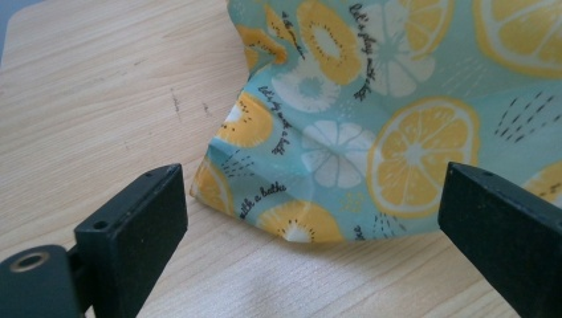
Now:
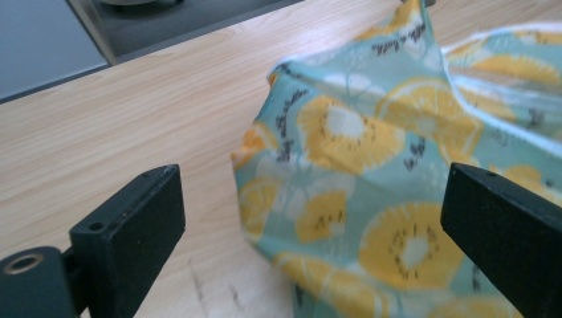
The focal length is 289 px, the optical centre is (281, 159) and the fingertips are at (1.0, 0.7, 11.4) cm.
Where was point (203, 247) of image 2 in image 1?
[183, 80]
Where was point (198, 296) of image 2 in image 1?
[176, 108]
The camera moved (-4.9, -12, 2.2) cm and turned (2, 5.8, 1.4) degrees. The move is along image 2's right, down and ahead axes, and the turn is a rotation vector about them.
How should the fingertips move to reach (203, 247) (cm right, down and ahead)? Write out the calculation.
Same point in image 1: (183, 80)
Lens distortion: small
With the camera's turn undone = (183, 80) rotated by (-2, -5.8, -1.4) degrees = (148, 91)
Shift in y = 91 - 247 = -156 px
Pixels from centre = 91 - 159 = -68 px
Depth = (focal length · move down - pixels from centre · move ahead) / shift = (289 · (-12) - (-68) · 2.2) / (-156) = (-3468 - (-149.6)) / (-156) = -3318.4 / (-156) = 21.3 cm
Right of the camera = (x - centre x) · depth / focal length = (203 - 281) · 21.3 / 289 = -5.7 cm
Down from the camera = (y - centre y) · depth / focal length = (247 - 159) · 21.3 / 289 = 6.5 cm
Offset = (right, down, depth) - fingertips = (-5.7, 6.5, 21.3) - (1.0, 0.7, 11.4) = (-6.7, 5.8, 9.9) cm
Between the fingers? no
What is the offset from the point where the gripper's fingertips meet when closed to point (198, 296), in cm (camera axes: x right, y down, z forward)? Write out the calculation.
Same point in image 1: (176, 108)
Lens distortion: small
With the camera's turn undone = (176, 108) rotated by (-2, -5.8, -1.4) degrees = (141, 119)
Shift in y = 119 - 296 = -177 px
Pixels from centre = 119 - 159 = -40 px
Depth = (focal length · move down - pixels from centre · move ahead) / shift = (289 · (-12) - (-40) · 2.2) / (-177) = (-3468 - (-88)) / (-177) = -3380 / (-177) = 19.1 cm
Right of the camera = (x - centre x) · depth / focal length = (198 - 281) · 19.1 / 289 = -5.5 cm
Down from the camera = (y - centre y) · depth / focal length = (296 - 159) · 19.1 / 289 = 9.1 cm
Offset = (right, down, depth) - fingertips = (-5.5, 9.1, 19.1) - (1.0, 0.7, 11.4) = (-6.5, 8.4, 7.7) cm
Between the fingers? no
